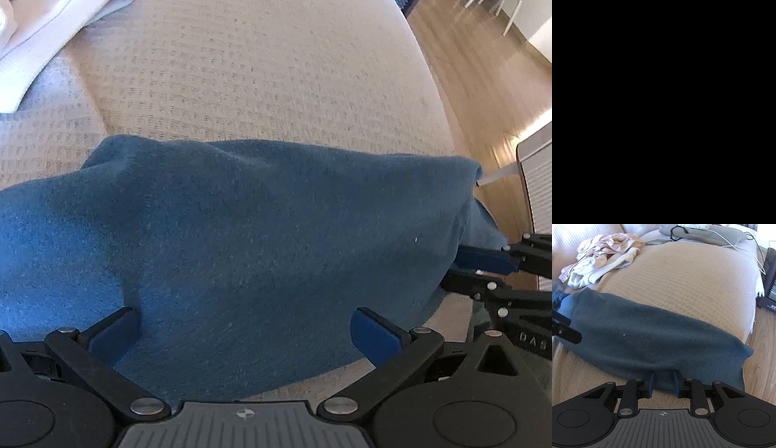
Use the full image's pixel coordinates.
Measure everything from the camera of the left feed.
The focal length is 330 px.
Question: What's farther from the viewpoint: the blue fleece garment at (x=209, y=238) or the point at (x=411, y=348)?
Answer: blue fleece garment at (x=209, y=238)

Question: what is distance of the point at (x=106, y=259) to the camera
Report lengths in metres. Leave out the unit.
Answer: 0.138

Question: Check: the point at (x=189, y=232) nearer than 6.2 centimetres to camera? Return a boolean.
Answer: False

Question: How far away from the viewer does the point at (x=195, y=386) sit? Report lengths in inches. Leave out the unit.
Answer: 5.9

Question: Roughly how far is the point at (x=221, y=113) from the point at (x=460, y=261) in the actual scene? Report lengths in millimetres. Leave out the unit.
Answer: 220

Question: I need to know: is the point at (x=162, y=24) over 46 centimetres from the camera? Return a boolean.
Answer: False

